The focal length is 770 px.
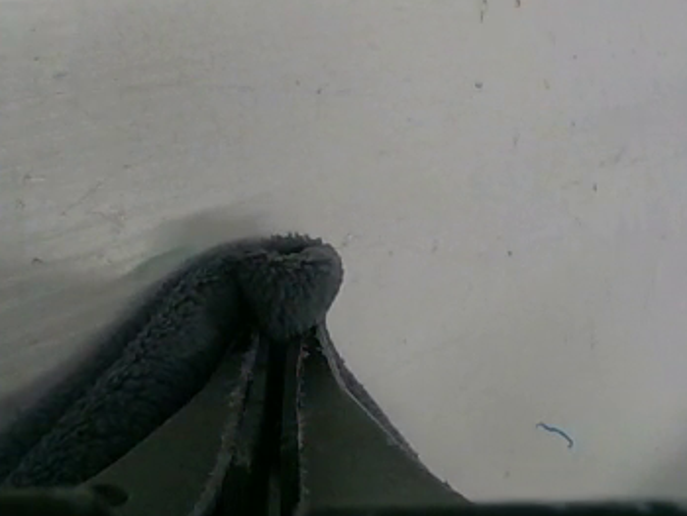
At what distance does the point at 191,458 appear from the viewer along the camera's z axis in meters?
0.09

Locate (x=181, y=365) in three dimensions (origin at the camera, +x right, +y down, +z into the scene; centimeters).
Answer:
(-3.0, 2.0, 14.1)

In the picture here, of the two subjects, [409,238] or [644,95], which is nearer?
[409,238]

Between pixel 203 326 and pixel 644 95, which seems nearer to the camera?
pixel 203 326

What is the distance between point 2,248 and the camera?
12.3cm

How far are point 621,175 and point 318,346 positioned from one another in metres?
0.16

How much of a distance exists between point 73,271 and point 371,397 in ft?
0.27

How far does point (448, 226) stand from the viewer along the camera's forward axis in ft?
0.64

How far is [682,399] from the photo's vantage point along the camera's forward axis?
306 millimetres

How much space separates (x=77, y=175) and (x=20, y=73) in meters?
0.02

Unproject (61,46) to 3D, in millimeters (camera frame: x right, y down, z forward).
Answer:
(-47, -35, 124)

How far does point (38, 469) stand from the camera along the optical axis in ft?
0.42

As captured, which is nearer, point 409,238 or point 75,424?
point 75,424

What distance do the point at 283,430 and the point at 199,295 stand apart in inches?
2.11

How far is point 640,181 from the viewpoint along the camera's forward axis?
10.26 inches

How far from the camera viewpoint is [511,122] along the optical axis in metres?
0.21

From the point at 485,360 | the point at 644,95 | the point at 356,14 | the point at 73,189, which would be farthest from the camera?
the point at 644,95

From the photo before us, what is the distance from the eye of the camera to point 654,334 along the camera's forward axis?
0.926 ft

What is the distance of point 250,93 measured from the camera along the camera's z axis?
15.0 cm

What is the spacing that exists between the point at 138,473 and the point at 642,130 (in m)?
0.22

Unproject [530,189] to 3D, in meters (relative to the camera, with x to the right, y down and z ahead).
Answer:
(0.053, -0.020, 0.218)

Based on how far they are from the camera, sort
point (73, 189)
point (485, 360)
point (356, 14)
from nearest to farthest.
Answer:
point (73, 189)
point (356, 14)
point (485, 360)
